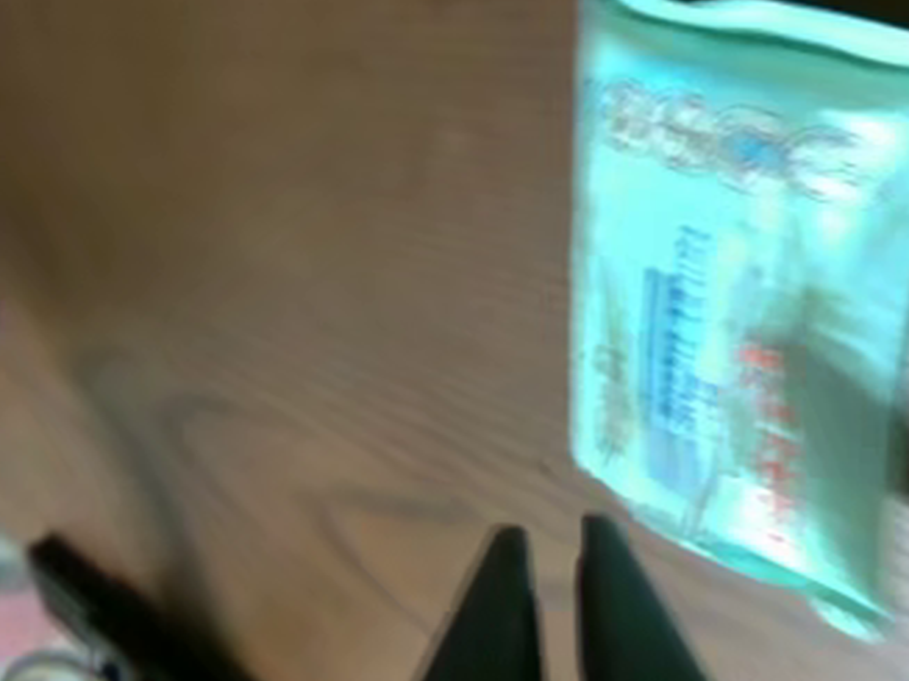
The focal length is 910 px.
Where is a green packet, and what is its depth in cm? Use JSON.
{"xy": [776, 112], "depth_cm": 16.6}
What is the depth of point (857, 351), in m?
0.175
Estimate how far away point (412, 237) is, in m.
0.267
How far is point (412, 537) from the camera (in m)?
0.325
